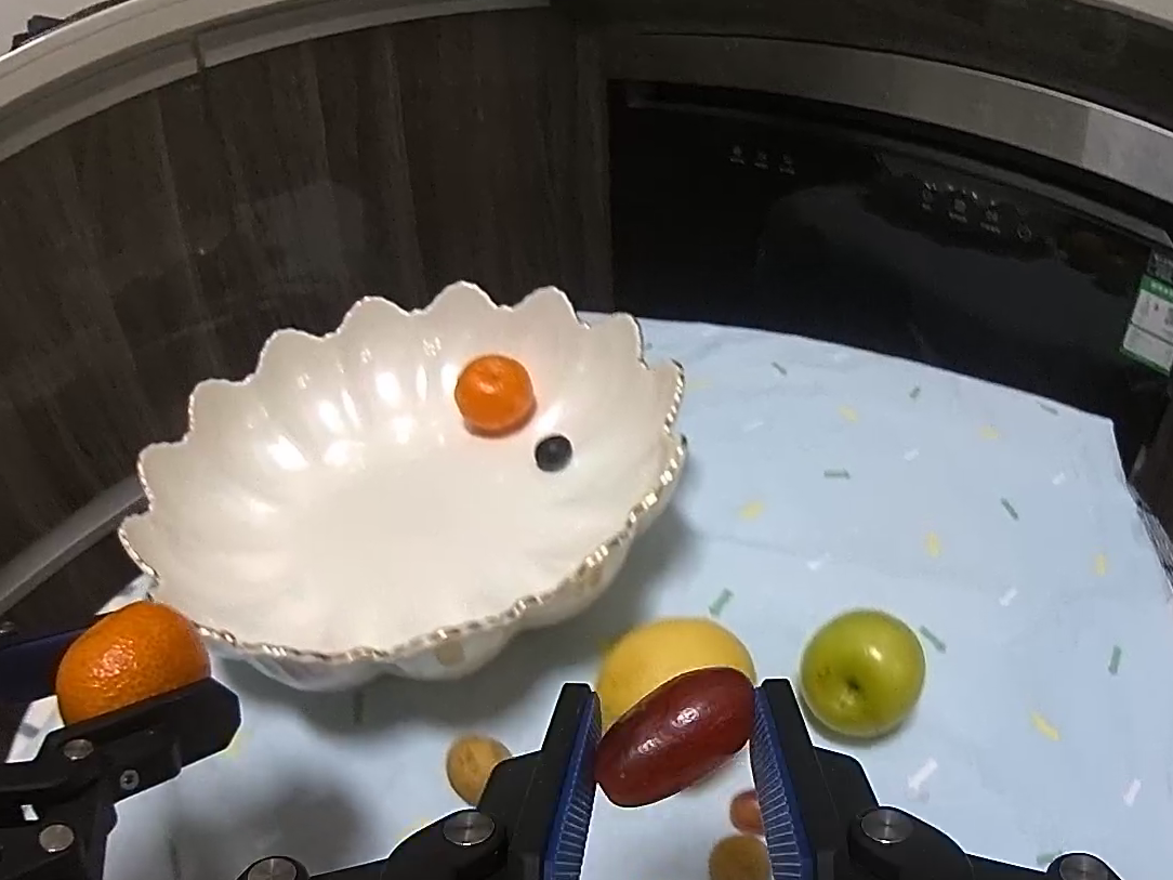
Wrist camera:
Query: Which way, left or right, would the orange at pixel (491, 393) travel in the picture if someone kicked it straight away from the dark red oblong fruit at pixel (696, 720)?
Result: left
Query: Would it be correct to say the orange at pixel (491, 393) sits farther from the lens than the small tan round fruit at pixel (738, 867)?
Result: yes
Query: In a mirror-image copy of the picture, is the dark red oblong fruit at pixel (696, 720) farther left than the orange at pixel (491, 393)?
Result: yes
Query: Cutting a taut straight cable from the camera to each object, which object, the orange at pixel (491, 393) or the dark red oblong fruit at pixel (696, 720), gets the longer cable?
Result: the orange
